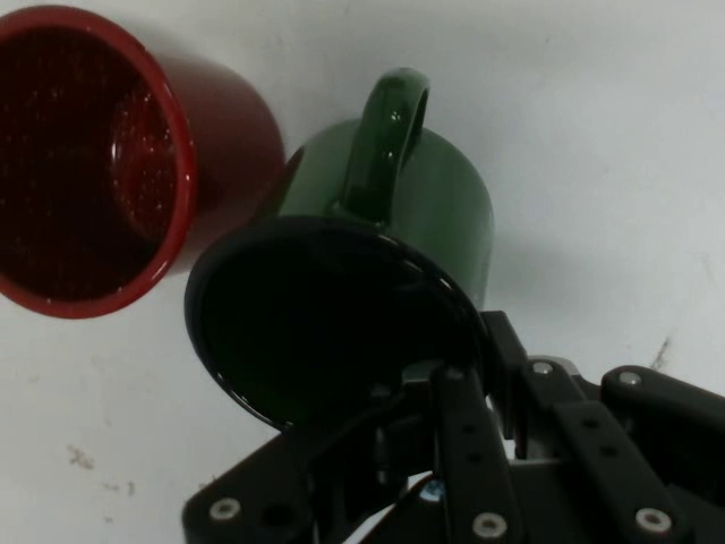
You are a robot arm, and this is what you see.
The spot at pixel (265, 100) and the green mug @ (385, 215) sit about 5.5in from each other.
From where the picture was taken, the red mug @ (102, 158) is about 11.7in away.
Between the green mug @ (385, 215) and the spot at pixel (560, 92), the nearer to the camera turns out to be the green mug @ (385, 215).
